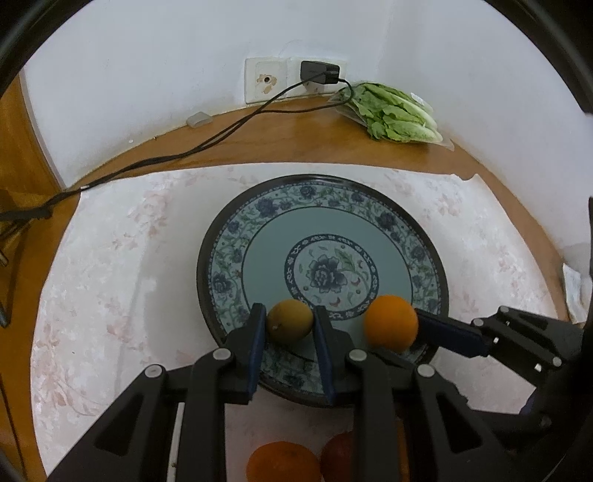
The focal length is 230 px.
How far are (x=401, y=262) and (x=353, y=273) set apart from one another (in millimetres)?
44

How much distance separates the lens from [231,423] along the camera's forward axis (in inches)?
3.76

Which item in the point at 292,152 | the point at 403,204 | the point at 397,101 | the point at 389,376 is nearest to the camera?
the point at 389,376

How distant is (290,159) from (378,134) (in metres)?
0.18

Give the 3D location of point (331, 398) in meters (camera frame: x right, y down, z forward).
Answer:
(0.015, 0.050, 0.065)

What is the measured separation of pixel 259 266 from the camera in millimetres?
150

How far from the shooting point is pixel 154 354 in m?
0.11

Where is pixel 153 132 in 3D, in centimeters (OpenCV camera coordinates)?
(-20.1, -18.0, 26.2)

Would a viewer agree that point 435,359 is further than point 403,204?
No

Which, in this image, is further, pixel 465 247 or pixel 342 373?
pixel 465 247

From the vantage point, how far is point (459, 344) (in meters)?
0.09

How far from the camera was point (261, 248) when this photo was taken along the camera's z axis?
0.16 metres

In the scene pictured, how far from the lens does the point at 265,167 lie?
0.743ft

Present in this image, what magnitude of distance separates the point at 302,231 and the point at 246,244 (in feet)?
0.14

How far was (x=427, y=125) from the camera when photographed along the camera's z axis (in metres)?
0.30

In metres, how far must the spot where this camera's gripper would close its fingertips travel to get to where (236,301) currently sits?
0.03

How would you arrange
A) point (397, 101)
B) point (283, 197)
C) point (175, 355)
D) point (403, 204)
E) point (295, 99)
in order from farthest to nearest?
point (295, 99)
point (397, 101)
point (403, 204)
point (283, 197)
point (175, 355)

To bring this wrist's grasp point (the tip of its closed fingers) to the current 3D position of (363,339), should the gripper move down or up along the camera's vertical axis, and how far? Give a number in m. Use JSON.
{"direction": "down", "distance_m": 0.018}

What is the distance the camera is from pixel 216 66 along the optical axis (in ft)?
0.81

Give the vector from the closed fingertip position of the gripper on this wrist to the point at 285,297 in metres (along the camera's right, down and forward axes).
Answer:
(-0.001, -0.007, 0.009)

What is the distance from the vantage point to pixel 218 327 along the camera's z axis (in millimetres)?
112

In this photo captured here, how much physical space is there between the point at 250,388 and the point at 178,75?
0.37 meters

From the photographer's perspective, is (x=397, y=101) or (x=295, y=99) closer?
(x=397, y=101)

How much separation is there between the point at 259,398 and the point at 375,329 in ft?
0.24

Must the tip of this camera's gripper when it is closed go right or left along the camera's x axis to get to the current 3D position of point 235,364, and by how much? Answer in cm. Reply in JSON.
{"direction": "left", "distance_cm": 1.9}

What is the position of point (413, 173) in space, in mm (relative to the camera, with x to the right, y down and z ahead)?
(165, -104, 253)

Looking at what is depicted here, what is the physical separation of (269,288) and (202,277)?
0.140 ft
